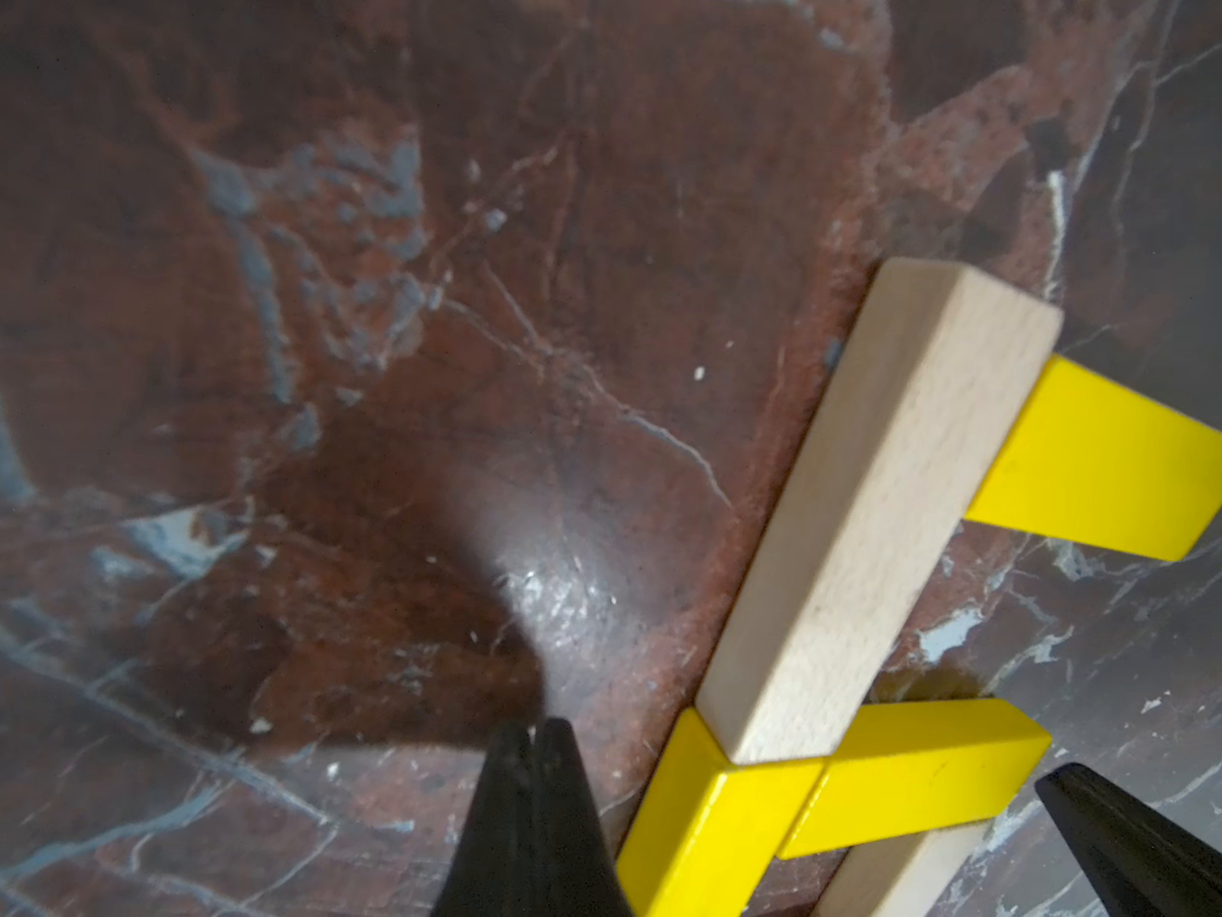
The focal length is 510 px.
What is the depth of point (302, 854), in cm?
9.4
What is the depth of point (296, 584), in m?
0.075
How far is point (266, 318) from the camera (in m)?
0.061
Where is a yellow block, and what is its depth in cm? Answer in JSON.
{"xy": [1110, 472], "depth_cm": 10.3}
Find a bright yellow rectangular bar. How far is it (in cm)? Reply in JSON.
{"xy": [718, 813], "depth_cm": 10.4}
